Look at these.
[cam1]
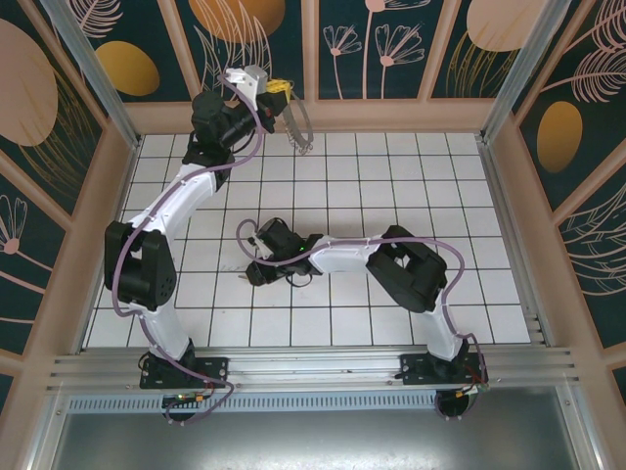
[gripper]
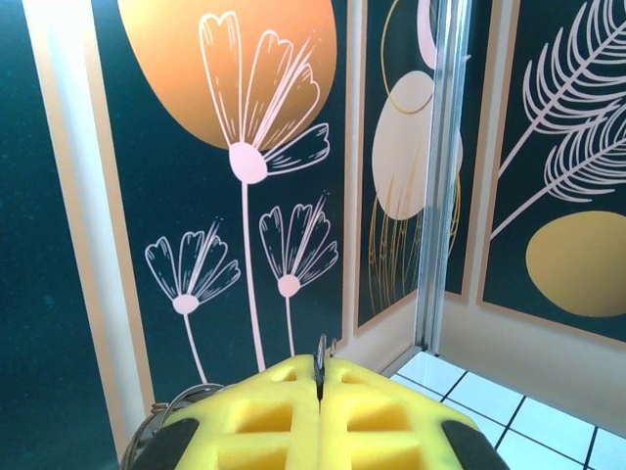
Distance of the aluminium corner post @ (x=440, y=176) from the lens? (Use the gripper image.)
0.730 metres
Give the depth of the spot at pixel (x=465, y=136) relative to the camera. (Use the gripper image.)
0.704 metres
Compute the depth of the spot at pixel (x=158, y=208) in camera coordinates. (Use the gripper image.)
0.352 metres
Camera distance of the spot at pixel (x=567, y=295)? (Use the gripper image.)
0.653 metres
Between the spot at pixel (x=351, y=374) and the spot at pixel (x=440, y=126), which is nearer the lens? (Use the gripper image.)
the spot at pixel (x=351, y=374)
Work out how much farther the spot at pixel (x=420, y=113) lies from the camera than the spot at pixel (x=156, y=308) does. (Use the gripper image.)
0.301 metres
